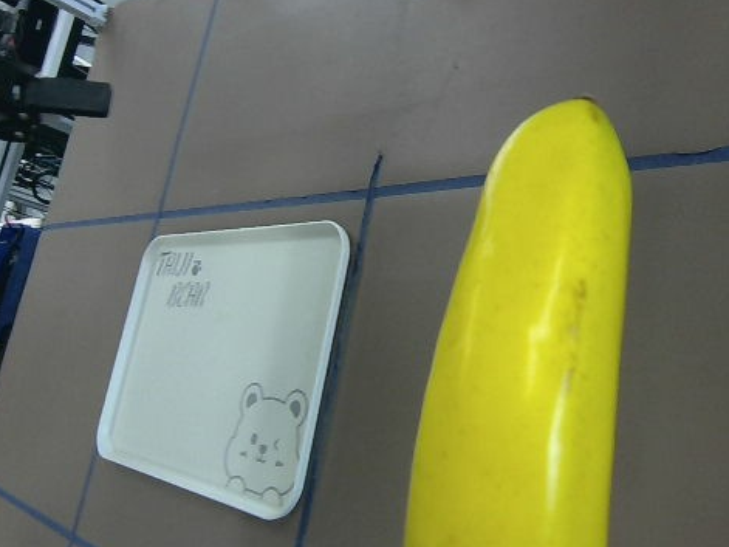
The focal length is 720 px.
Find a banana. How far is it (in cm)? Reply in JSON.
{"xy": [506, 519], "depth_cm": 12.2}
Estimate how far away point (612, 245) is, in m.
0.148
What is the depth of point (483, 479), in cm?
12.5
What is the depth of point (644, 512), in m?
0.412
